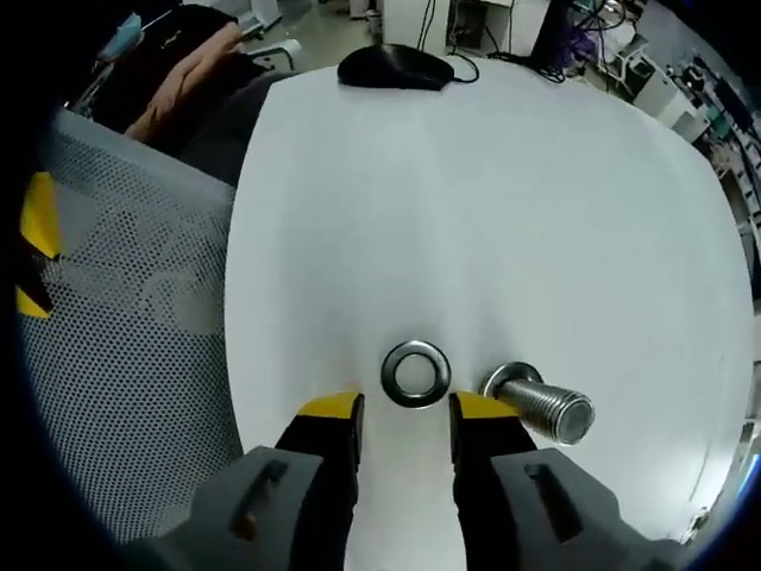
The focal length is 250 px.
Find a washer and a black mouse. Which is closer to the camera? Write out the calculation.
Washer: at (426, 350), depth: about 12.9 cm
Black mouse: at (371, 70), depth: about 17.0 cm
Depths: 12.9 < 17.0
Answer: washer
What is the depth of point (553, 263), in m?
0.14
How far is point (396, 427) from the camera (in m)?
0.12
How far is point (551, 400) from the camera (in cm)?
6.9
